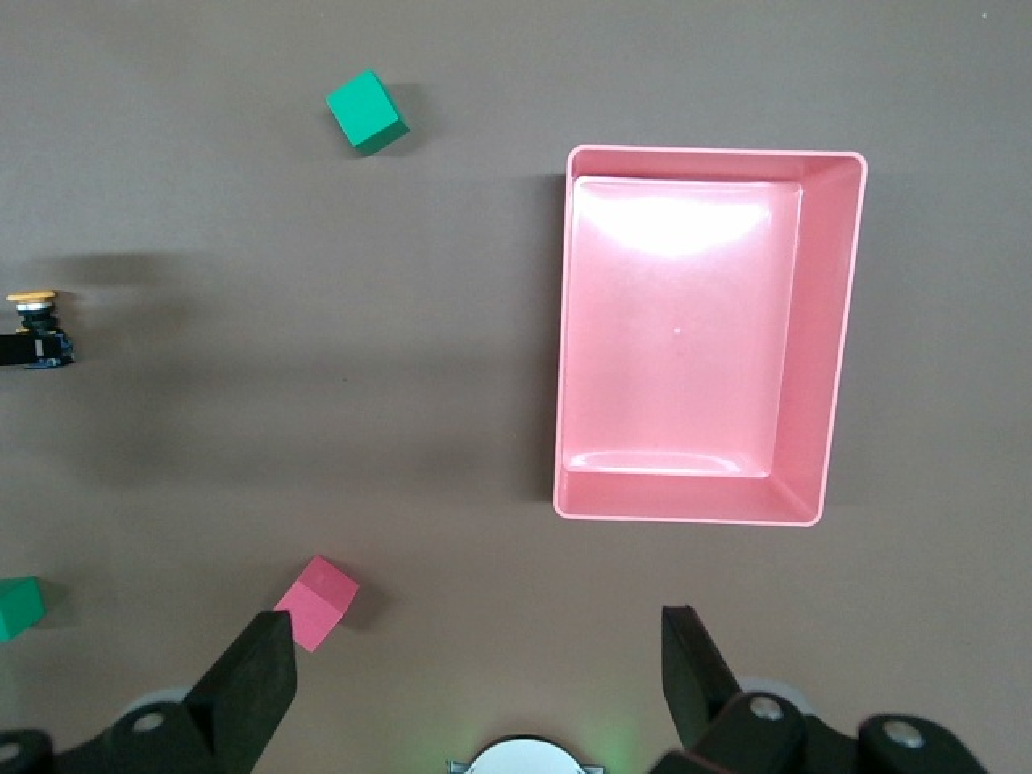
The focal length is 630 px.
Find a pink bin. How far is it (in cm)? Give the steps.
Position in the image: (707, 265)
Endpoints: (562, 329), (842, 340)
Size in pixels = √((842 - 562)² + (340 - 329)²) = 280 px
Actual size ≈ 25.4 cm
Distance = focal length · actual size / size in pixels = 630 · 25.4 / 280 = 57.1 cm
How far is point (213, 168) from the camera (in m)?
0.61
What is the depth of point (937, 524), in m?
0.66
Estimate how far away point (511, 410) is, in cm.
64.9
